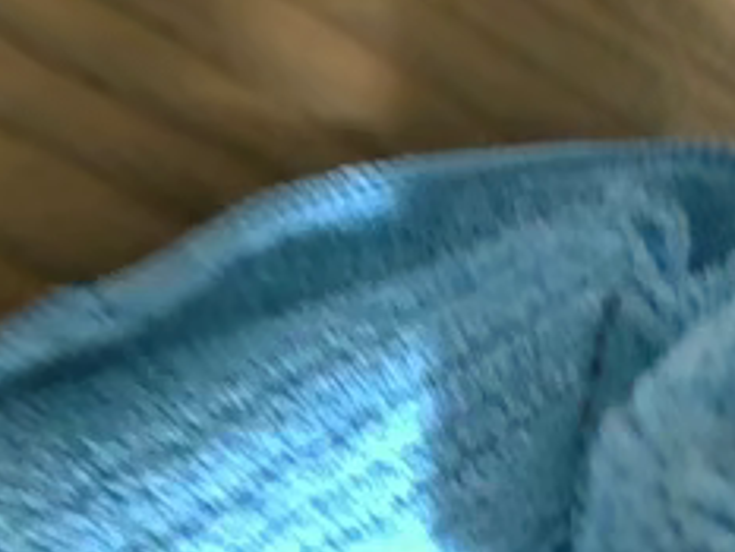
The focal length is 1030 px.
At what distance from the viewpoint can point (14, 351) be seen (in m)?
0.126

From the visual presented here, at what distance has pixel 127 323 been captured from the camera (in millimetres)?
132

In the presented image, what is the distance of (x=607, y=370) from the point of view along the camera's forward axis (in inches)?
6.55

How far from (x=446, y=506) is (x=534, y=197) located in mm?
49

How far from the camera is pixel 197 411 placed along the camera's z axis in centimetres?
13.7

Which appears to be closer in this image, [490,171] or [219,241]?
[219,241]

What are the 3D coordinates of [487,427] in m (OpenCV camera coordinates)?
(0.017, 0.023, 0.159)

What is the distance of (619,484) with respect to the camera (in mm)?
152

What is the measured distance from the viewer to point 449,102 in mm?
160

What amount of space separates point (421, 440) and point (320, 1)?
65 mm

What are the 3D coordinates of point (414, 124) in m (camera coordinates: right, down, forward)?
(0.006, -0.023, 0.157)

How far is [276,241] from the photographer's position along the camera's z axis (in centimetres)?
14.1

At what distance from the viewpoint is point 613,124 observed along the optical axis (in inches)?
7.16

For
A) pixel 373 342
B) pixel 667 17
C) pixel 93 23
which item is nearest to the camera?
pixel 93 23

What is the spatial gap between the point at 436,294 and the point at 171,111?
4.7 centimetres

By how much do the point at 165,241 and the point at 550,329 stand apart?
0.061m

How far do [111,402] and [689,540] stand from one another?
0.079 meters

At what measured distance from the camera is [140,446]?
134 mm

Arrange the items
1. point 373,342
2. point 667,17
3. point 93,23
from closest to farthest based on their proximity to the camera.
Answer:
point 93,23
point 373,342
point 667,17

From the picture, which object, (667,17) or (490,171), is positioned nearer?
(490,171)

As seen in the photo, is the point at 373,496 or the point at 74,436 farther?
the point at 373,496

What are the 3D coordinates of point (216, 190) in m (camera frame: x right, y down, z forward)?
(-0.021, -0.012, 0.140)
